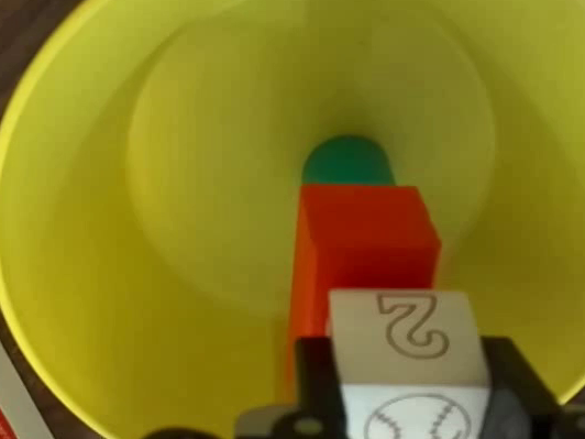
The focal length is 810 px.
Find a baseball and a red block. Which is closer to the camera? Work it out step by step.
Baseball: pixel (417, 425), depth: about 15.6 cm
Red block: pixel (367, 241), depth: about 17.8 cm
Comparison: 15.6 < 17.8
Closer to the camera: baseball
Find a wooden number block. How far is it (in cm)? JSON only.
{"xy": [411, 368], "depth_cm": 15.4}
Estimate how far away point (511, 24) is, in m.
0.203
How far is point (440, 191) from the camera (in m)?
0.265
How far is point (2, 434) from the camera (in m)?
0.290
